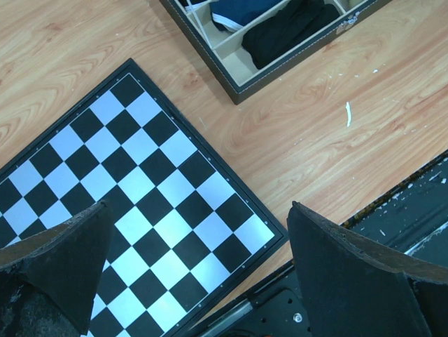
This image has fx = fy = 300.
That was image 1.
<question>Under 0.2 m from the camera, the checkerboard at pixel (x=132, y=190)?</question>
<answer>no</answer>
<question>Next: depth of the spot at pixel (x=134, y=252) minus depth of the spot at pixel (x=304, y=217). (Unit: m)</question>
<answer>0.241 m</answer>
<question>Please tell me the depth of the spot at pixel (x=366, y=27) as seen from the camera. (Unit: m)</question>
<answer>0.434 m</answer>
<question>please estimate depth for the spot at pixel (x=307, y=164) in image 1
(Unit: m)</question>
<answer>0.408 m</answer>
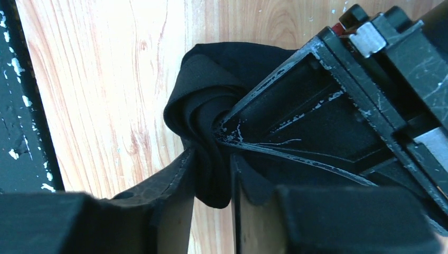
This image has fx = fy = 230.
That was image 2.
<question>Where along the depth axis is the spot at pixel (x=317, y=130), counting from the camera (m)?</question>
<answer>0.109 m</answer>
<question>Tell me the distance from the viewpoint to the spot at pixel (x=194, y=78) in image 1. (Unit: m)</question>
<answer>0.422 m</answer>
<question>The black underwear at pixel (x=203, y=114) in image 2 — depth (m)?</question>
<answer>0.128 m</answer>
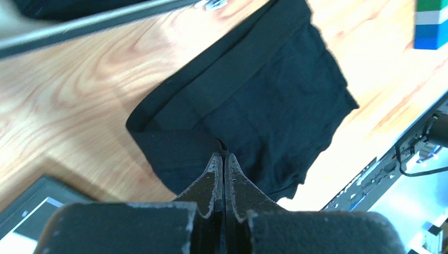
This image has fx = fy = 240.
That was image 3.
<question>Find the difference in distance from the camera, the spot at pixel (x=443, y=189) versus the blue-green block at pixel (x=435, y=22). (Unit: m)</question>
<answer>0.339 m</answer>
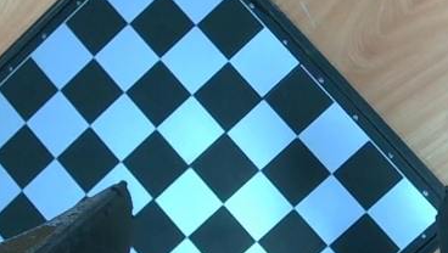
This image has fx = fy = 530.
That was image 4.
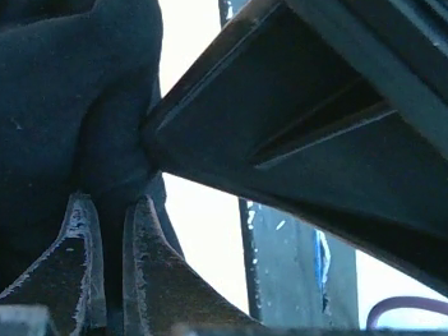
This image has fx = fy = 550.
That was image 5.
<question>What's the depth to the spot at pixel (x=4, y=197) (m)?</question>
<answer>0.131 m</answer>
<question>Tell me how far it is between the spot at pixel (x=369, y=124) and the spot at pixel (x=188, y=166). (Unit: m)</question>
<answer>0.048 m</answer>
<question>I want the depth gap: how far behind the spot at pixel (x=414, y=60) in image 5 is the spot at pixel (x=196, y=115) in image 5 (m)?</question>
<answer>0.046 m</answer>
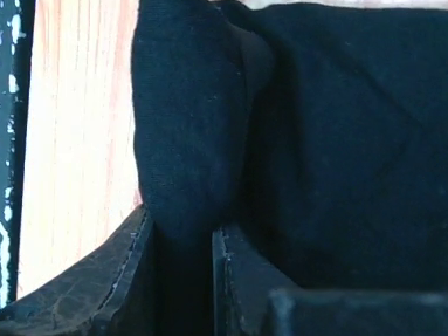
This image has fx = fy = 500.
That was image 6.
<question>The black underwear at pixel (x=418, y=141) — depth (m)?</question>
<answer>0.143 m</answer>
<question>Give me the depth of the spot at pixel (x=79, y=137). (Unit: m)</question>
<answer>0.198 m</answer>
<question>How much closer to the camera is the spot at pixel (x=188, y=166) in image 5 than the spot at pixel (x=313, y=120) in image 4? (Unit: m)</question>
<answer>0.228 m</answer>
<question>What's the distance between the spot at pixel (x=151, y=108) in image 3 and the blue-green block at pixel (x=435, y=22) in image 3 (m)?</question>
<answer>0.407 m</answer>
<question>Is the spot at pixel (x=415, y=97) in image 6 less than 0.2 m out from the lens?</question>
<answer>yes</answer>
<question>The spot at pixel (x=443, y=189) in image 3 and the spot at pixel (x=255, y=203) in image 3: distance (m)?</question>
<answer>0.879 m</answer>
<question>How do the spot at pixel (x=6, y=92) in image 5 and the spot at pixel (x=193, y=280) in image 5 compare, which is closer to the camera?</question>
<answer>the spot at pixel (x=193, y=280) in image 5</answer>
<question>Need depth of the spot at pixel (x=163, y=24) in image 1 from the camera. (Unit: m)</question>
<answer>0.433 m</answer>
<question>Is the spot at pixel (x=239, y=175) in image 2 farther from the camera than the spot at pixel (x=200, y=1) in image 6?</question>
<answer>no</answer>
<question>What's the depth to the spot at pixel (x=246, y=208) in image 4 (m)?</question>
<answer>0.372 m</answer>
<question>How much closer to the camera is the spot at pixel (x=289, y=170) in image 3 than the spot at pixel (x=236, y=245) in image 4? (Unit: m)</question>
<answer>0.085 m</answer>
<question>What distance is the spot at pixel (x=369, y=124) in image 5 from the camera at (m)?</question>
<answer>0.102 m</answer>
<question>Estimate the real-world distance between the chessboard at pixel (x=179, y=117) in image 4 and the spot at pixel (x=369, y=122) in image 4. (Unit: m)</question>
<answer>0.135 m</answer>
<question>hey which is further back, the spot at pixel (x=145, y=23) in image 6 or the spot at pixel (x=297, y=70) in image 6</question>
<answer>the spot at pixel (x=297, y=70) in image 6</answer>
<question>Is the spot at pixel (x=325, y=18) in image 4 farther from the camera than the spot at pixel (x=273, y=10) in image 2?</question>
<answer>yes</answer>
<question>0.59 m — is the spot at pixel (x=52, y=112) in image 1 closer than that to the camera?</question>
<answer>yes</answer>
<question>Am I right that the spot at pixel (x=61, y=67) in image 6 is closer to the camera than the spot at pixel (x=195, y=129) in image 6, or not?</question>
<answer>no</answer>
